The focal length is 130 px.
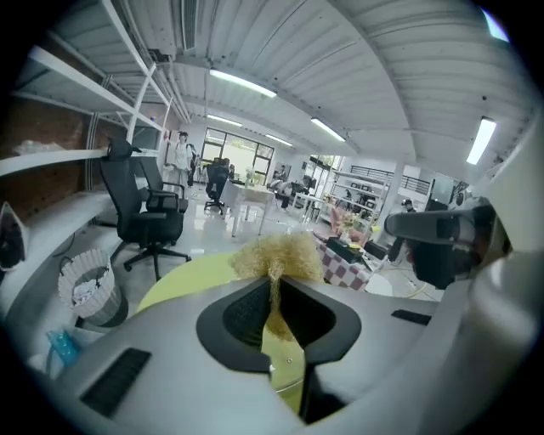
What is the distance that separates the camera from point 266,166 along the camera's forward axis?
5.557 m

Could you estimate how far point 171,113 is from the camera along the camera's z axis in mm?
2642

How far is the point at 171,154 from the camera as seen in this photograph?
3.125m

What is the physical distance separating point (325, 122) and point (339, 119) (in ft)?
1.341

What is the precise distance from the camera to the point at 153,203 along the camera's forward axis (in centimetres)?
115.0

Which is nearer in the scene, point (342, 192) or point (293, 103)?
point (293, 103)

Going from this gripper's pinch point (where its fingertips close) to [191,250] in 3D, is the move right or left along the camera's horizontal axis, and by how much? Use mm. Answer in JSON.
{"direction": "left", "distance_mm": 1008}

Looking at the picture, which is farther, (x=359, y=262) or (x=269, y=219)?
(x=269, y=219)

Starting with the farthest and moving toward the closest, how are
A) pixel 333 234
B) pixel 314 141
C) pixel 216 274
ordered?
pixel 314 141 → pixel 333 234 → pixel 216 274

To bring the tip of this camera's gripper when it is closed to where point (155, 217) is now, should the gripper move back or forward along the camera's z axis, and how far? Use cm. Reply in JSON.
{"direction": "forward", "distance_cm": 59.5}

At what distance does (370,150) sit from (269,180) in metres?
4.119

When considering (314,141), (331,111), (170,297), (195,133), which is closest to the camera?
(170,297)

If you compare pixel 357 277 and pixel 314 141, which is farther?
pixel 314 141

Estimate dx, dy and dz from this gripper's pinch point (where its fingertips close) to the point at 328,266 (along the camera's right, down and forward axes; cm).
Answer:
(41.1, 33.8, 76.6)

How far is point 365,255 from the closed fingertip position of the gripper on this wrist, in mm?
1157

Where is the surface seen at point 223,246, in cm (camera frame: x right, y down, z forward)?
(-68.1, 45.5, 168.4)

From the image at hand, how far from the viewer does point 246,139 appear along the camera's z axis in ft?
16.088

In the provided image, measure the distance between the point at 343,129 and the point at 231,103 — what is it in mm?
3407

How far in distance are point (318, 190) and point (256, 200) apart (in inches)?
159.19

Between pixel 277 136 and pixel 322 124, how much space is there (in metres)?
2.697

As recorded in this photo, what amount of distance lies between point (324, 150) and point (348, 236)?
4.915 m

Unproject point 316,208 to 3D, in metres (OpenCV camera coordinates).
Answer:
(1.590, -0.197, 4.473)

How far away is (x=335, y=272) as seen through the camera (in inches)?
32.35

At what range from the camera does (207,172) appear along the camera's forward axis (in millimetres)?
2452

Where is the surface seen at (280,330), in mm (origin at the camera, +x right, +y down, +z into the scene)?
(8, 110, 96)

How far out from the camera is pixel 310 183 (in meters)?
5.182

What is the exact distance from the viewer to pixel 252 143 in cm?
504.0
